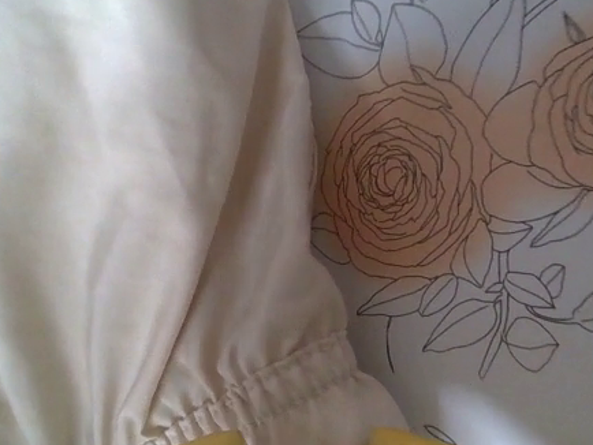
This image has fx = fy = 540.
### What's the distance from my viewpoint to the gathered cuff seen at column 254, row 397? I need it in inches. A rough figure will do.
4 inches

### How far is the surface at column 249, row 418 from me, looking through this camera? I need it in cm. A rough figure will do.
10 centimetres

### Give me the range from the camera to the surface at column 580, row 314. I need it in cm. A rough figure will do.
9 centimetres

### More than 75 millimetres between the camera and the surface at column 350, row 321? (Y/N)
Y

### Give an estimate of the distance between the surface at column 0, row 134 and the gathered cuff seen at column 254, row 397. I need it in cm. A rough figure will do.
11 centimetres

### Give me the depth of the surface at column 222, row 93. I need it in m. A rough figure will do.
0.12 metres

